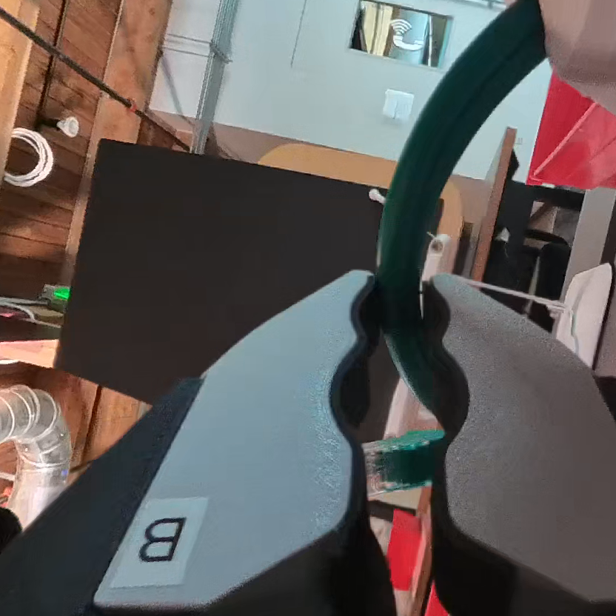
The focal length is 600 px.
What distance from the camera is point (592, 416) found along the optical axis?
0.264ft

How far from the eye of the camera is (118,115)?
4.572 meters

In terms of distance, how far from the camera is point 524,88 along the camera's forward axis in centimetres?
461.3

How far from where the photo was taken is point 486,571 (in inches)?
2.60

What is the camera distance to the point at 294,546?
69 millimetres

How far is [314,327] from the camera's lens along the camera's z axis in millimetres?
107
